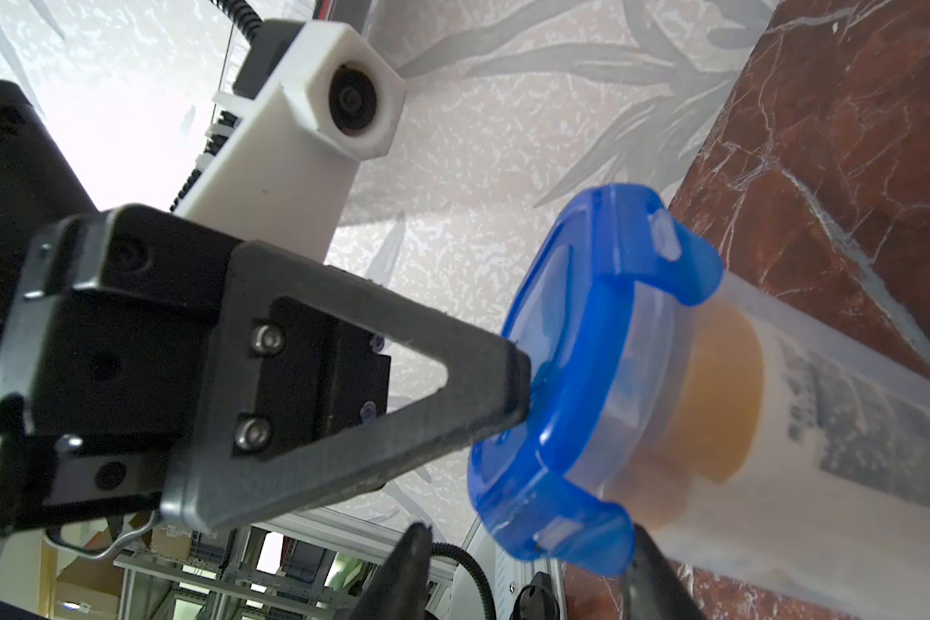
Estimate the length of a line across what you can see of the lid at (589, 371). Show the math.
Actual size ≈ 8.6 cm
Edges: (529, 560), (649, 189)
Size in pixels = √((649 - 529)² + (560 - 189)²) = 390 px
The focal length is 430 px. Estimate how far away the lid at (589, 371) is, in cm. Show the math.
Distance = focal length · actual size / size in pixels = 430 · 8.6 / 390 = 9.5 cm
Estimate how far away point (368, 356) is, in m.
0.13
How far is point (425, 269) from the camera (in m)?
0.51
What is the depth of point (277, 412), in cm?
10.6
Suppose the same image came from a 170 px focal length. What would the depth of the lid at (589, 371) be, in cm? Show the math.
Distance = focal length · actual size / size in pixels = 170 · 8.6 / 390 = 3.7 cm
